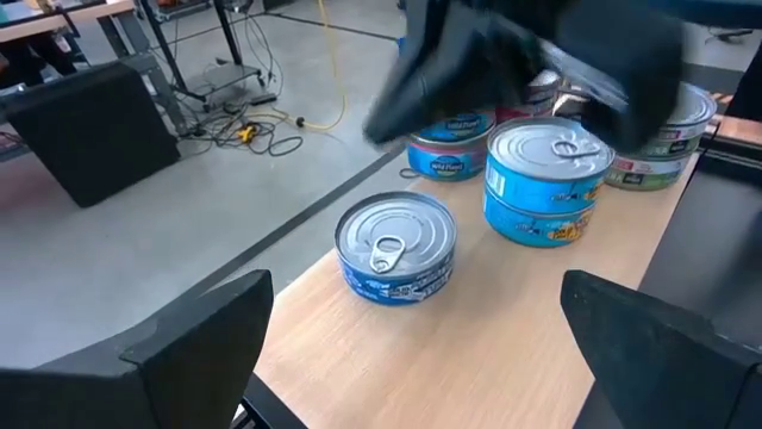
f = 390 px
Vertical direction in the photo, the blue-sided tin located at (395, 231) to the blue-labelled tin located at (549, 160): up.
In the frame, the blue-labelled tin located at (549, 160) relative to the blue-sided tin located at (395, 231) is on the right.
